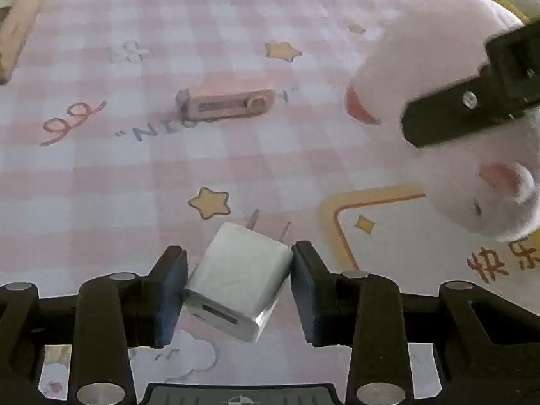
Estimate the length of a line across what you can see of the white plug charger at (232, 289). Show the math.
Real size ~ 3.2 cm
Opposite edges: (215, 328), (259, 234)
Apparent size = sqrt((259 - 215)**2 + (328 - 234)**2) = 104 px
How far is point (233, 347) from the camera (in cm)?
22.2
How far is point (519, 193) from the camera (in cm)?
14.9
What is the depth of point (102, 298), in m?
0.090
